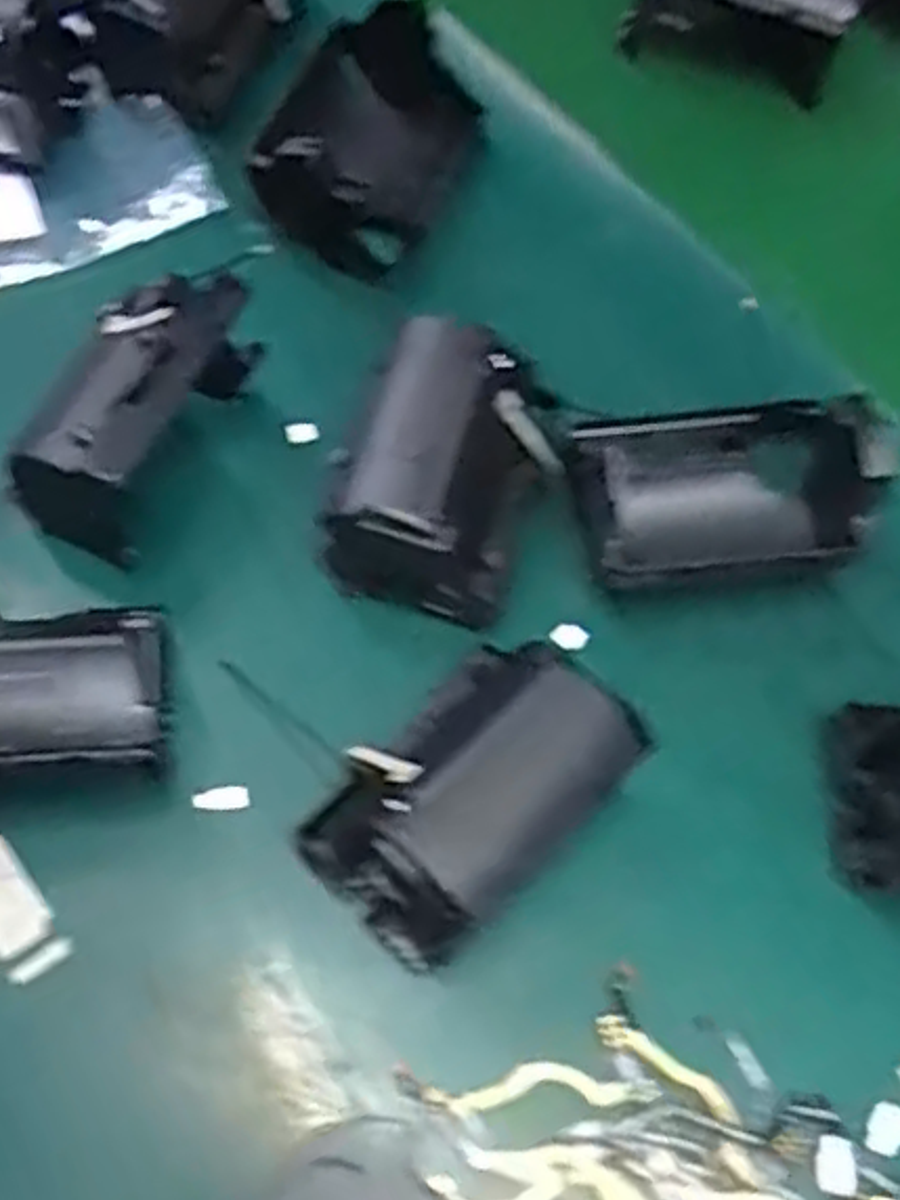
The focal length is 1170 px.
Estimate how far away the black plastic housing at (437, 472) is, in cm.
30.3
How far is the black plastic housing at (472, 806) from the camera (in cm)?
26.8
